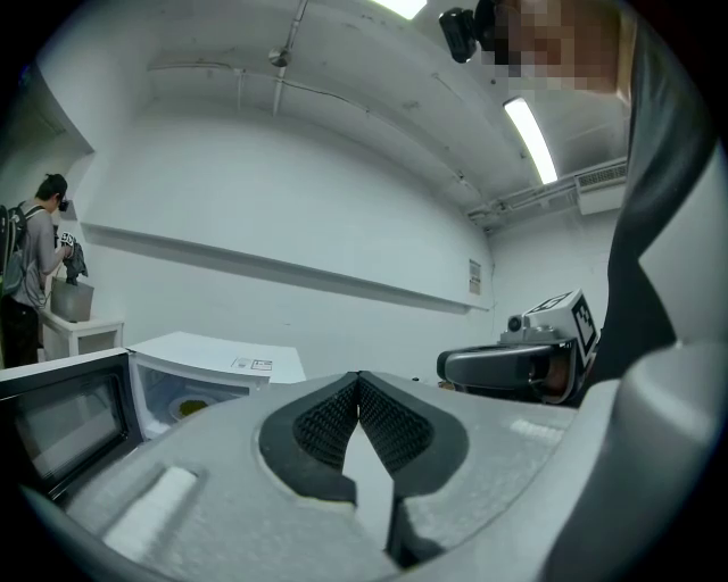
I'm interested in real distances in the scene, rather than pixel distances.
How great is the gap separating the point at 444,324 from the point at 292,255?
210.0 centimetres

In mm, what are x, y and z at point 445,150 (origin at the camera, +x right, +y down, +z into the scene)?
(1084, -1788, 1747)

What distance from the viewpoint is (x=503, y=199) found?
207.5 cm

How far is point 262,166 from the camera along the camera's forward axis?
121.0 centimetres

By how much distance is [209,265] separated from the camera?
1.107 meters

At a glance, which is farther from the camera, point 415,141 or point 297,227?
point 415,141

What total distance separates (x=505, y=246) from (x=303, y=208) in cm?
362.3

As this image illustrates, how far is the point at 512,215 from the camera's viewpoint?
2.448 meters

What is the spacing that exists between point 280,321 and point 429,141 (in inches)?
102.46

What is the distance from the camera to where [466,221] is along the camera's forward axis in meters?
2.631

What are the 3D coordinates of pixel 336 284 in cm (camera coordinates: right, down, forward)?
(-23.8, -3.1, 158.8)

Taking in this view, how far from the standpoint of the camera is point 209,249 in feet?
3.563

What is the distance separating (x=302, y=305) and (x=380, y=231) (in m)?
1.064

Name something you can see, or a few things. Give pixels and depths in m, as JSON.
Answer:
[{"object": "microwave", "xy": [211, 367], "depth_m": 0.272}]

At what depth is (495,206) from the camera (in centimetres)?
215.7

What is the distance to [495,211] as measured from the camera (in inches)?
92.48

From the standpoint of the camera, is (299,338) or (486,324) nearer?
(299,338)
